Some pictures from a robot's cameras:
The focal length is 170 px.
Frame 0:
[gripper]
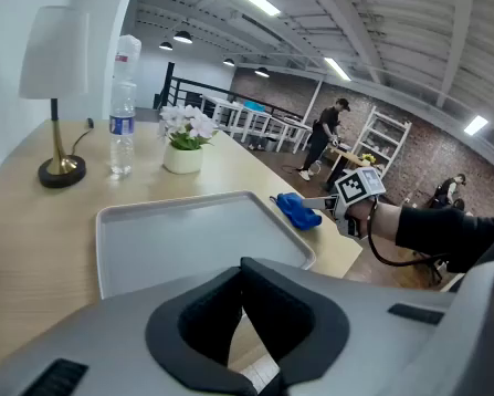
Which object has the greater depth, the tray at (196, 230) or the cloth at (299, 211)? The cloth.
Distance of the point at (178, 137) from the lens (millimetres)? Roughly 416 millimetres.
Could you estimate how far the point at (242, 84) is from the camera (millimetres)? Roughly 5550 millimetres.
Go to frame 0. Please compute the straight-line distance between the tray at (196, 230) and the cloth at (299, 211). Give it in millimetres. Roughly 290 millimetres.
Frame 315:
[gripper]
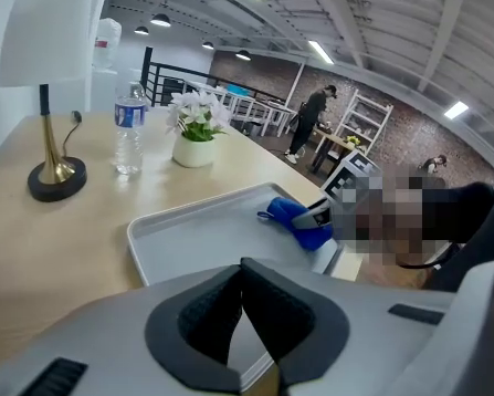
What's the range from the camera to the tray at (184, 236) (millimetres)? Roughly 266 millimetres.
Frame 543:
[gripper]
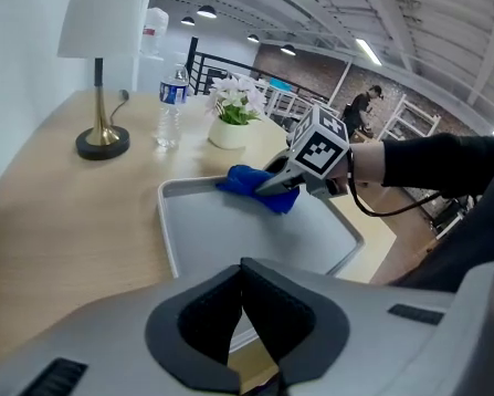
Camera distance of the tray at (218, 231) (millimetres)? Roughly 266 millimetres.
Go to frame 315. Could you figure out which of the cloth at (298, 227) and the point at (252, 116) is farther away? The point at (252, 116).
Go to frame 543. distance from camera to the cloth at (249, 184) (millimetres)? Roughly 330 millimetres.
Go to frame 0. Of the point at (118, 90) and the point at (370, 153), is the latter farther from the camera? Yes.
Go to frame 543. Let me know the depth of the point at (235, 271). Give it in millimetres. Roughly 100 millimetres.
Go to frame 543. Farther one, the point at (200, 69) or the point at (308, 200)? The point at (200, 69).
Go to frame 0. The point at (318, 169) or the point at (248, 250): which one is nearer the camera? The point at (248, 250).
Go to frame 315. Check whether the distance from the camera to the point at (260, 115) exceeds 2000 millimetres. Yes.
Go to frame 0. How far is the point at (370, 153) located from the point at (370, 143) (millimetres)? Roughly 269 millimetres.
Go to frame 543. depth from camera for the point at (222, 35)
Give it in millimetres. Roughly 4081 millimetres.
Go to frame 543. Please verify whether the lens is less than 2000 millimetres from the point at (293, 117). No.
